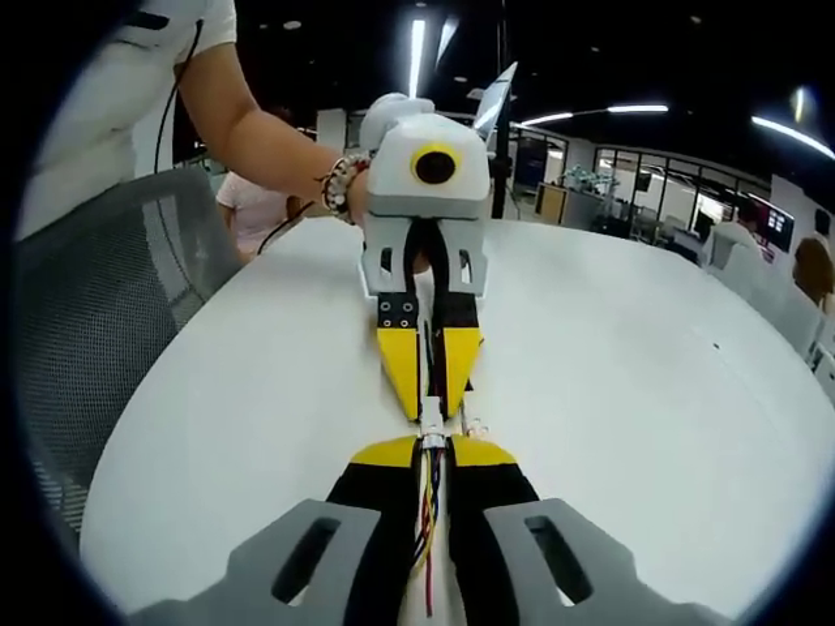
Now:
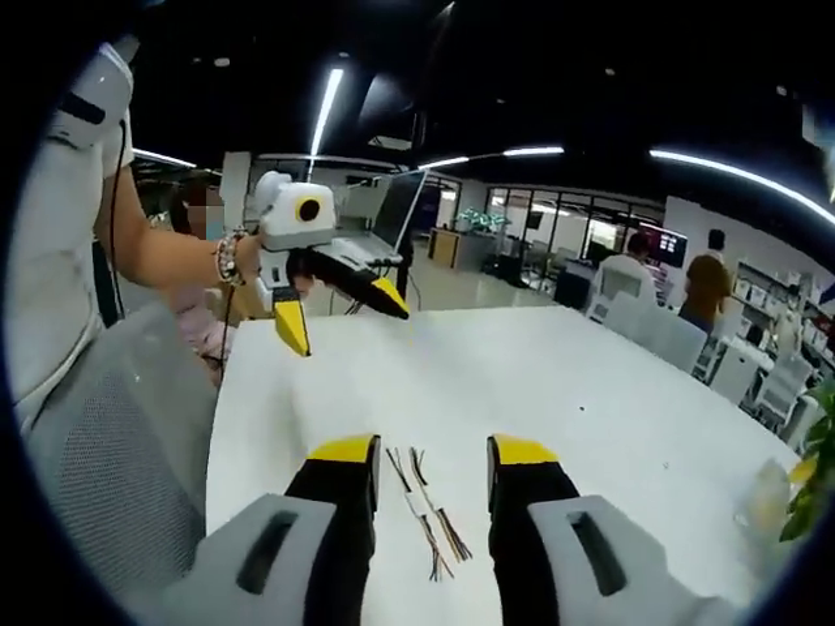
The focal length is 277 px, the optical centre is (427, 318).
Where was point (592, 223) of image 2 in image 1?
[700, 197]
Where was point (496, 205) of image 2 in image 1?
[604, 166]
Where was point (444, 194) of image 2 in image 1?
[551, 153]
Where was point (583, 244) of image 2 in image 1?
[692, 214]
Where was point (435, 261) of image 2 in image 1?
[542, 216]
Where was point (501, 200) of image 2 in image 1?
[609, 161]
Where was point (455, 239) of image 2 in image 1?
[563, 195]
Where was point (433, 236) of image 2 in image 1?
[540, 192]
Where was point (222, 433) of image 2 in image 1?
[222, 298]
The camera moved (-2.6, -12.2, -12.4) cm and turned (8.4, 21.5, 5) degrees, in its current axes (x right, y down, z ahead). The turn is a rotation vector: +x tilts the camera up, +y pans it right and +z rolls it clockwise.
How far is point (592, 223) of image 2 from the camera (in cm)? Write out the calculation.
Same point in image 1: (700, 197)
Lens distortion: too large to triangulate
Depth by eye ≈ 456.6 cm
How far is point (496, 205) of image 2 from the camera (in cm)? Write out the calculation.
Same point in image 1: (604, 166)
Lens distortion: too large to triangulate
Depth by eye ≈ 553.4 cm
